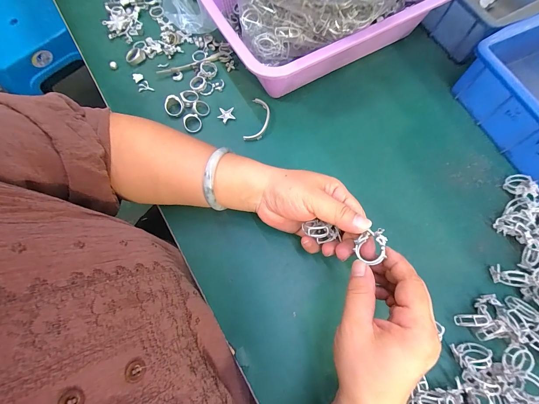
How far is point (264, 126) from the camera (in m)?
0.356
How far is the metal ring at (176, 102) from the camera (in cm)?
36.8
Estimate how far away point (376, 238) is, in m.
0.223
